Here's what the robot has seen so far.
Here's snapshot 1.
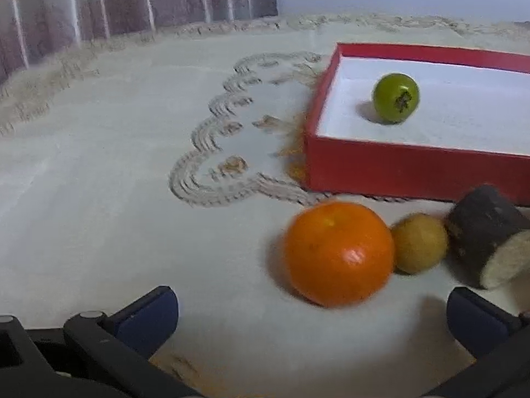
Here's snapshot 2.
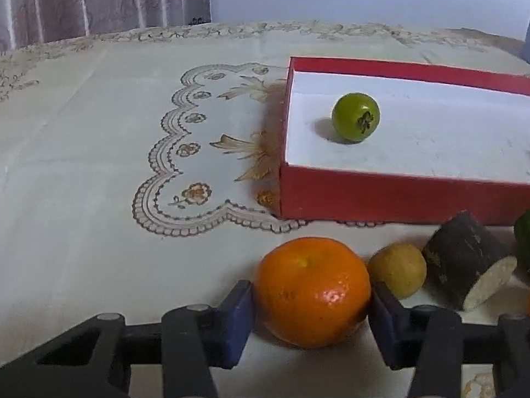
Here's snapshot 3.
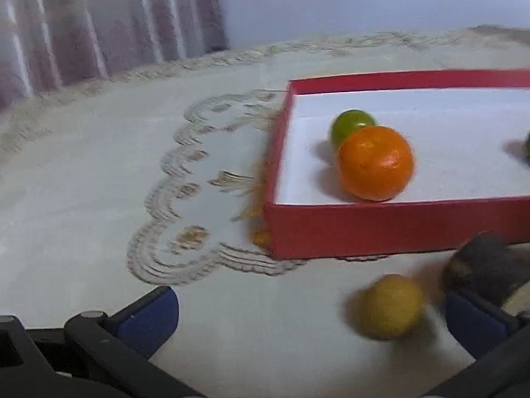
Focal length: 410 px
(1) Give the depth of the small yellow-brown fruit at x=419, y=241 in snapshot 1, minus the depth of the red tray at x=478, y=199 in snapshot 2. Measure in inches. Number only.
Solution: -1.8
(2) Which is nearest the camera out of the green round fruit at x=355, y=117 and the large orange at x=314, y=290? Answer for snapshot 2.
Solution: large orange
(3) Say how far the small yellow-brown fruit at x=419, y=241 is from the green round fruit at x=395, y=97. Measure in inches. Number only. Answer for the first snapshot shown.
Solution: 5.4
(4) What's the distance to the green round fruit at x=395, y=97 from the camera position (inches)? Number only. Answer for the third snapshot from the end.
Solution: 10.7
